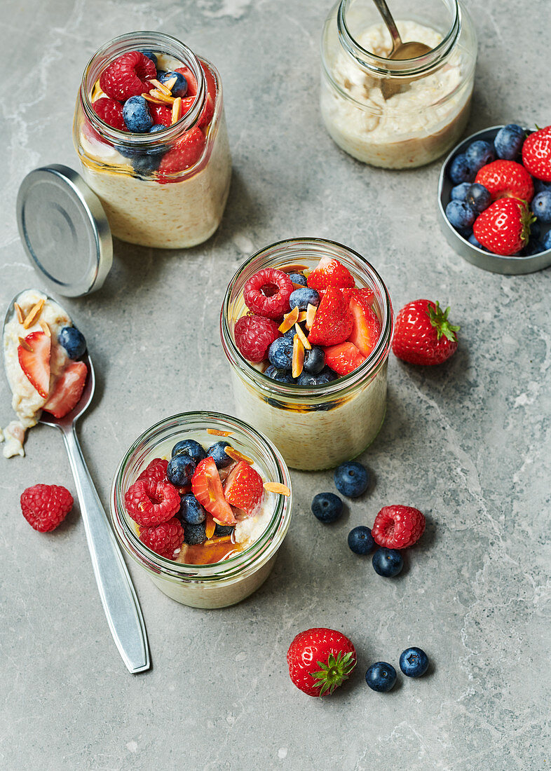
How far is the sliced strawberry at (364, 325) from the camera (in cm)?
84.2
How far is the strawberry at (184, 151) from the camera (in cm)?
88.7
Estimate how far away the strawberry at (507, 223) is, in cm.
92.0
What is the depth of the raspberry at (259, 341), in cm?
84.1
